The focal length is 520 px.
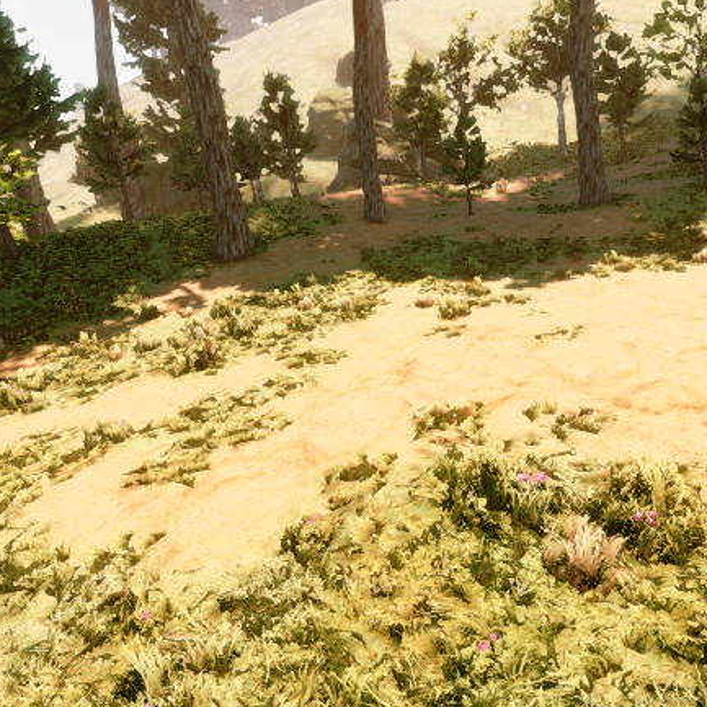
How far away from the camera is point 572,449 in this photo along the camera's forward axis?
449 cm

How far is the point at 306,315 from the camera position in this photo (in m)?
11.1

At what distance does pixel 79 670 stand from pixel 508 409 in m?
4.12

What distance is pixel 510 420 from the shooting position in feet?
17.3

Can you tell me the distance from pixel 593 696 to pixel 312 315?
9.03 meters

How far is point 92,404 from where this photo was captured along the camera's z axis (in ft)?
29.2

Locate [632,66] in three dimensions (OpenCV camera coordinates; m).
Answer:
(13.30, -13.74, 23.43)

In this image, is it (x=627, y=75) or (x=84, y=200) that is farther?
(x=84, y=200)

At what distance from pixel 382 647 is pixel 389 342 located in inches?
238

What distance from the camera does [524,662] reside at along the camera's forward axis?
276cm

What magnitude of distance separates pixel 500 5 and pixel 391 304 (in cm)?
6024

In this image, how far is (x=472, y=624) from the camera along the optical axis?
2.97m

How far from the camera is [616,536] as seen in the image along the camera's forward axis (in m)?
3.48

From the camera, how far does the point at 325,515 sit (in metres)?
4.39

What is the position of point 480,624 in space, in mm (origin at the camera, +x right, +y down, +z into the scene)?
(684, 1428, 2987)

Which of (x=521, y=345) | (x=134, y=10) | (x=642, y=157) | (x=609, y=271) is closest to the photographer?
(x=521, y=345)

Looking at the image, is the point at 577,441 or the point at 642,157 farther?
the point at 642,157

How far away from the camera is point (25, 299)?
14.6 m

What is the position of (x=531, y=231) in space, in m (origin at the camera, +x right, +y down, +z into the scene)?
(5.88, -4.11, 16.88)

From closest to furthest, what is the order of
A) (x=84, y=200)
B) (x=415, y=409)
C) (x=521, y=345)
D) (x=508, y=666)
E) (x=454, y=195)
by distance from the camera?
1. (x=508, y=666)
2. (x=415, y=409)
3. (x=521, y=345)
4. (x=454, y=195)
5. (x=84, y=200)

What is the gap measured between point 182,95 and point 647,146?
29955 millimetres

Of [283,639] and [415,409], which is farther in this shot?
[415,409]

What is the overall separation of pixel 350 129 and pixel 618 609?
30.8 meters
